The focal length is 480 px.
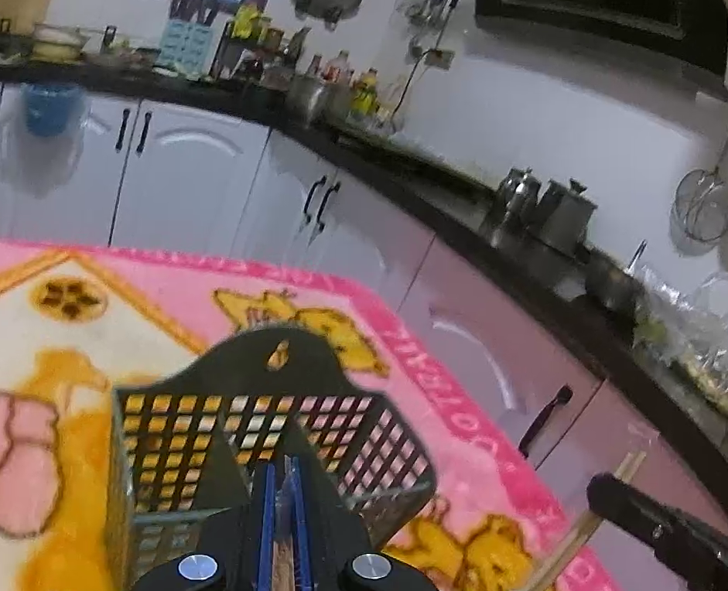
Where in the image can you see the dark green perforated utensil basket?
(191, 466)

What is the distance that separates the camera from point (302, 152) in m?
1.26

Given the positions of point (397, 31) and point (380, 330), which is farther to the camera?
point (397, 31)

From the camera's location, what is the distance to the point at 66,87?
3.413 feet

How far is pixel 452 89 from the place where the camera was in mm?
1615

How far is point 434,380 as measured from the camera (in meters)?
0.63

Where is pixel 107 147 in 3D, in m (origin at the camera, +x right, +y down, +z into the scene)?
(-0.713, -0.456, 1.193)

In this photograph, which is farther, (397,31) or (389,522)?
(397,31)

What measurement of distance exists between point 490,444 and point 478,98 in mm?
1313

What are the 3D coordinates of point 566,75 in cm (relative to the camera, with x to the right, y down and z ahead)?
(62.7, -66.5, 123.0)

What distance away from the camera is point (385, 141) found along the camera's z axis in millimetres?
1101

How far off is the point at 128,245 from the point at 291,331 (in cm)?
135.2

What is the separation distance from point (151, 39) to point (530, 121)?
4.519 feet

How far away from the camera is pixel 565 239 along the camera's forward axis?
1101 millimetres

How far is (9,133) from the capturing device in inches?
39.75

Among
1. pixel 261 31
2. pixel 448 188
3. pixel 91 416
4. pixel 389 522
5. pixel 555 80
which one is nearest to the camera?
pixel 389 522

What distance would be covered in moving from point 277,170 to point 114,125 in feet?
1.64

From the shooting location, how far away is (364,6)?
6.027ft
